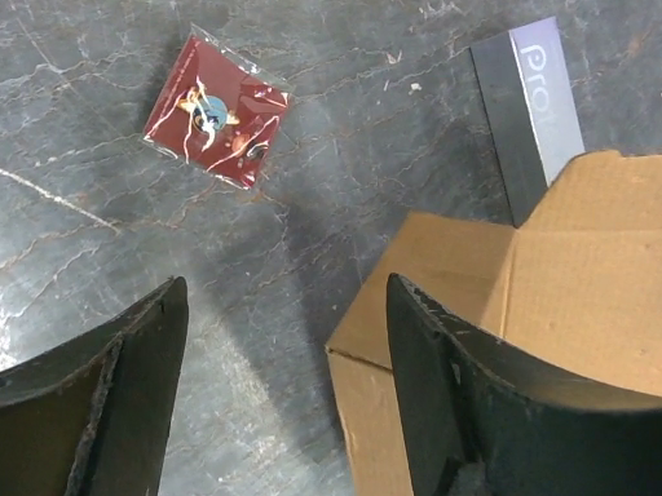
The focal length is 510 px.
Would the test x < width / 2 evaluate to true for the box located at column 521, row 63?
no
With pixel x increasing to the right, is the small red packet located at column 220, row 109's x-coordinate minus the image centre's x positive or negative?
negative
